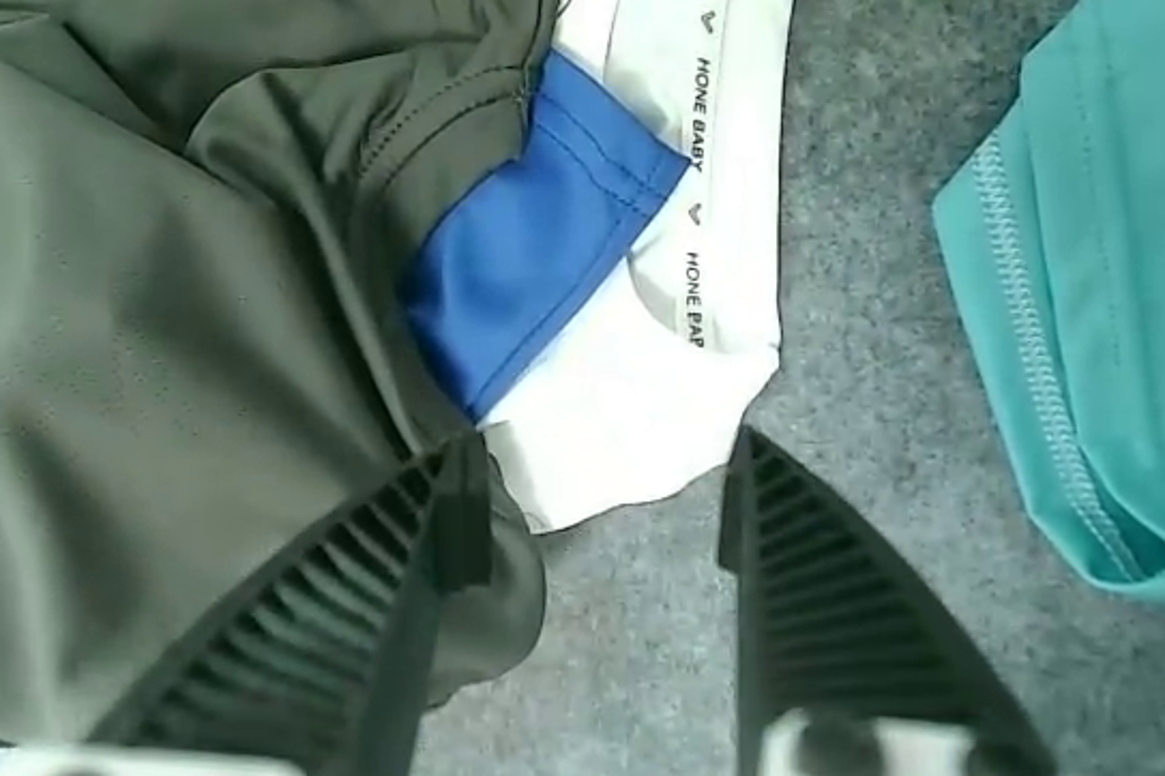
What's the camera's distance to the blue shirt at [524, 230] in inches? Format: JSON
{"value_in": 9.6}

Quick check: width of the blue shirt at [524, 230] in inches? Format: JSON
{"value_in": 1.6}

What is the length of the blue shirt at [524, 230] at its widest or tallest, whichever is longer in inches? Format: JSON
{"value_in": 3.2}

